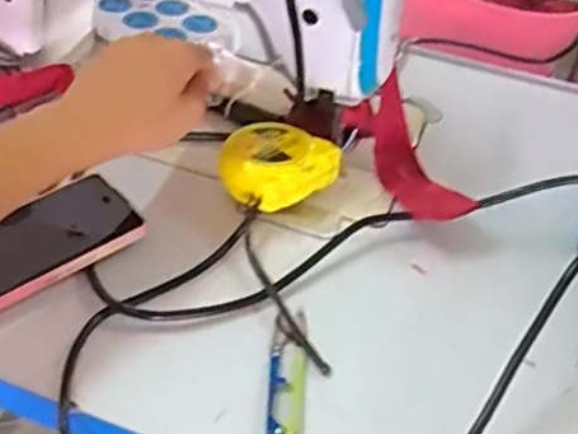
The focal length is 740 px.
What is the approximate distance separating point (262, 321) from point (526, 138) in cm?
32.4

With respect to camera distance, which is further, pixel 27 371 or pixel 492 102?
pixel 492 102

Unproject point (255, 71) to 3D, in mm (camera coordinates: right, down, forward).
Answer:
(-31, -137, 696)

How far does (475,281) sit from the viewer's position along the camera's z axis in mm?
528

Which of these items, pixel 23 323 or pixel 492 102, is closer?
pixel 23 323

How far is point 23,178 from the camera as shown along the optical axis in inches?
16.64

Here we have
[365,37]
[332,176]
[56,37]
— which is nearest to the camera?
[365,37]

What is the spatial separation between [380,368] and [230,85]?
1.035ft

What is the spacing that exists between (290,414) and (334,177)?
207mm

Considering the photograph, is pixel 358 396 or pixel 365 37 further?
pixel 365 37

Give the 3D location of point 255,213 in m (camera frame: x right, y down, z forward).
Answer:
(-0.025, -0.003, 0.553)

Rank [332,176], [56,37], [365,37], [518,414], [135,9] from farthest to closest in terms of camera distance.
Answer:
1. [135,9]
2. [56,37]
3. [332,176]
4. [365,37]
5. [518,414]

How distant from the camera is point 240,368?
0.466m

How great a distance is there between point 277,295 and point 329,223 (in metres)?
0.085

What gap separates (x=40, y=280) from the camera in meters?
0.492

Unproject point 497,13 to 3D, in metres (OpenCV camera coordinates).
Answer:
(0.349, -0.341, 1.234)

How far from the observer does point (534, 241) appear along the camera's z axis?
531mm

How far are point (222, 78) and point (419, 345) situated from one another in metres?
0.315

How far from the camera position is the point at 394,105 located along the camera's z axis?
0.615 metres

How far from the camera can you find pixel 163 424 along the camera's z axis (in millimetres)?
435

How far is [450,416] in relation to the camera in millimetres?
459

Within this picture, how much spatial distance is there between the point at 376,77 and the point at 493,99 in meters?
0.192

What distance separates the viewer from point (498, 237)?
1.780 ft
